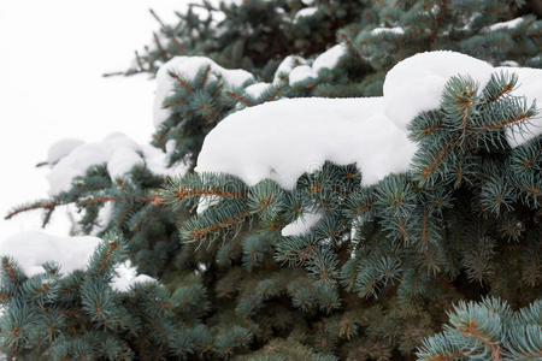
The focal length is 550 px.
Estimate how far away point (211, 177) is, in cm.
77.9
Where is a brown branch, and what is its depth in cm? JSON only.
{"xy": [219, 225], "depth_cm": 77.5}
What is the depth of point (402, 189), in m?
0.732
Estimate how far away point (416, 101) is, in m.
0.741
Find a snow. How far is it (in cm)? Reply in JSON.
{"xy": [305, 141], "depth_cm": 79.4}
